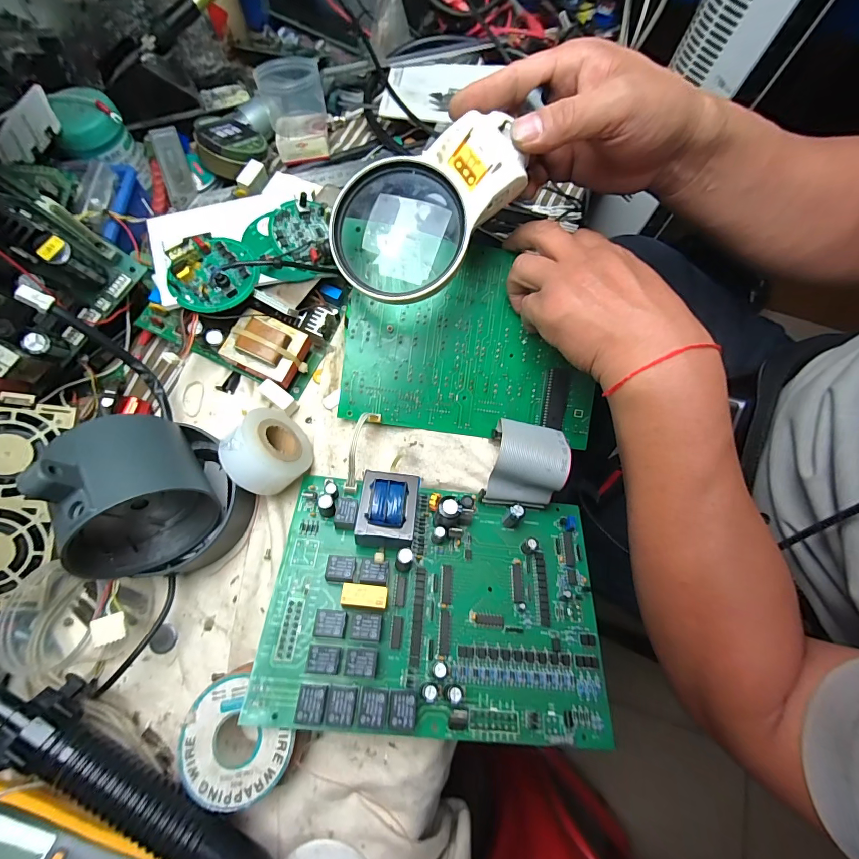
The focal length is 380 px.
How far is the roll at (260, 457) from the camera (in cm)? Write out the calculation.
Edge pixels: (234, 483), (298, 424)
Actual span ≈ 6.6 cm
Span in pixels = √((298 - 234)² + (483 - 424)²) = 87 px
Distance = focal length × actual span / span in pixels = 380 × 6.6 / 87 = 28.8 cm
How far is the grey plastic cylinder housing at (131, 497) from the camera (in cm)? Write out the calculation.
Edge pixels: (55, 550), (202, 464)
Actual span ≈ 11.2 cm
Span in pixels = √((202 - 55)² + (550 - 464)²) = 170 px
Distance = focal length × actual span / span in pixels = 380 × 11.2 / 170 = 25.0 cm
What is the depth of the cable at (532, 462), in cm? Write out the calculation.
Edge pixels: (537, 425), (522, 505)
Actual span ≈ 6.2 cm
Span in pixels = √((537 - 522)² + (505 - 425)²) = 81 px
Distance = focal length × actual span / span in pixels = 380 × 6.2 / 81 = 29.1 cm
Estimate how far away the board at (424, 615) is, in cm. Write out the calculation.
Edge pixels: (240, 713), (611, 713)
Actual span ≈ 25.0 cm
Span in pixels = 611 - 240 = 371 px
Distance = focal length × actual span / span in pixels = 380 × 25.0 / 371 = 25.6 cm
